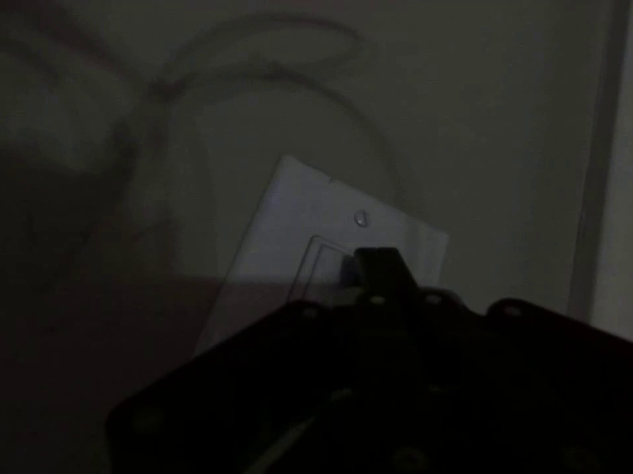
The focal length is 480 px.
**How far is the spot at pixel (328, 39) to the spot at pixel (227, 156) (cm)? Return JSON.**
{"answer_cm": 7.0}

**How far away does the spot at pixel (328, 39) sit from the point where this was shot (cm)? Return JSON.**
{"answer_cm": 20.7}

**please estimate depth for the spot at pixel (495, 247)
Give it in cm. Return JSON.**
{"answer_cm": 21.1}

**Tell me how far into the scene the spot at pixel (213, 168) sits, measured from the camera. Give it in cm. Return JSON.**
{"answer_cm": 18.2}

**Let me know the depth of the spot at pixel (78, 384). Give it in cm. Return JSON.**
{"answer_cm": 15.5}

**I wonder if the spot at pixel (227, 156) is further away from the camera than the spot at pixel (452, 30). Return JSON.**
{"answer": false}

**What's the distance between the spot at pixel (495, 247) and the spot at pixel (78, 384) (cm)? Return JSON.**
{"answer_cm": 17.0}

